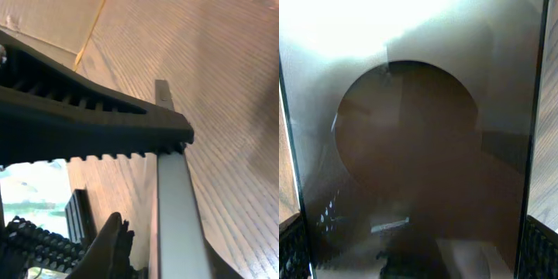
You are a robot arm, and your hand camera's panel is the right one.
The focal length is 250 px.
(1) Vertically, in the tool's frame, how far is it from the tool tip's line to the phone at (417, 155)? Use cm. Leave out the unit. Positive means up.
Solution: 3.3
